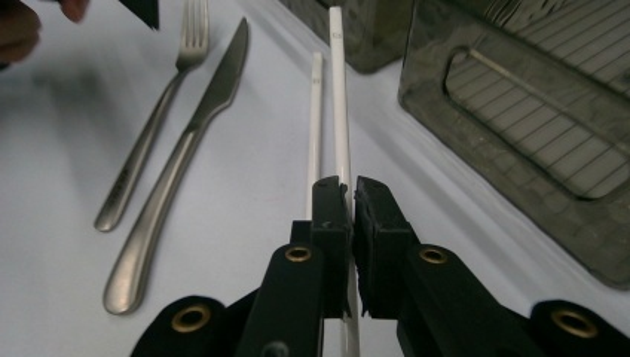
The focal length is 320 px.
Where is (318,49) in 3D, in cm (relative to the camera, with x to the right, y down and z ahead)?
(0.4, -9.9, 24.5)

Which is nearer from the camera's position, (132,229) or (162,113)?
(132,229)

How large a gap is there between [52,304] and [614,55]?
14.40 inches

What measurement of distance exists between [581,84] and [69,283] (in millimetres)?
239

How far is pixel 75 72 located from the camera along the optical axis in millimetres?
257

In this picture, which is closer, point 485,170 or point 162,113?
point 485,170

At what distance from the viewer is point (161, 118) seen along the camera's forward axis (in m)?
0.219

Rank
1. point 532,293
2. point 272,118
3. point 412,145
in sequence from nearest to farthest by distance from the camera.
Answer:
point 532,293, point 412,145, point 272,118

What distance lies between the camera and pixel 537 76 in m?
0.119

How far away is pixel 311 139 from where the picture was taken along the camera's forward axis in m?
0.199

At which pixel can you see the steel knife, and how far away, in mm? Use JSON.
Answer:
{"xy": [184, 156], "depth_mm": 197}

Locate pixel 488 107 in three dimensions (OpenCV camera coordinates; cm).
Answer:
(8.0, -3.3, 14.7)

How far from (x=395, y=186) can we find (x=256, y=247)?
8.1 cm

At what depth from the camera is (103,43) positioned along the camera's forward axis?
0.274 meters

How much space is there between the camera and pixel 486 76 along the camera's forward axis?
13.8cm

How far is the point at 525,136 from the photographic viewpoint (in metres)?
0.138

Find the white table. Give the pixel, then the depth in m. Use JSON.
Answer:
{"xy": [60, 134], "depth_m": 0.221}

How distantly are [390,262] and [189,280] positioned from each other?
0.397 ft

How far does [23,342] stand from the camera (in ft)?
0.497
